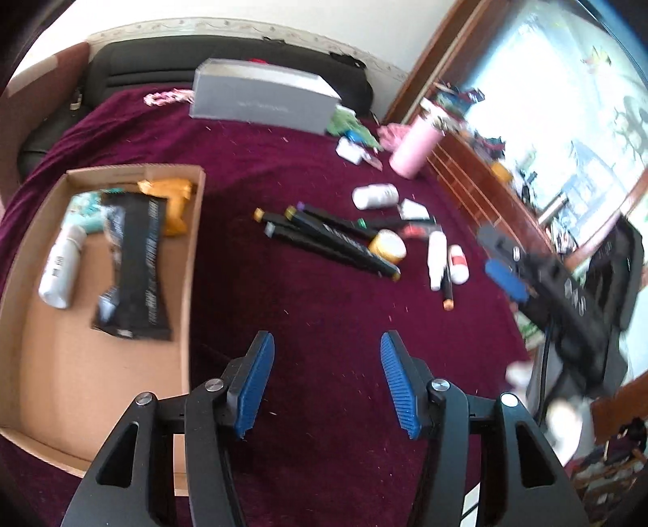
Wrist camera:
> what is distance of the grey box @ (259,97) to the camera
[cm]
~36.4 cm
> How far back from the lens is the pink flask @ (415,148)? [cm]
~45.6 cm
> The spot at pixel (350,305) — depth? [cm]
~26.0 cm
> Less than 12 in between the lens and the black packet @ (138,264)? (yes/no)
yes
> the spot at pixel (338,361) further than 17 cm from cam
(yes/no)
yes
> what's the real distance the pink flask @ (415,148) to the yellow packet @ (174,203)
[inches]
~18.4 in
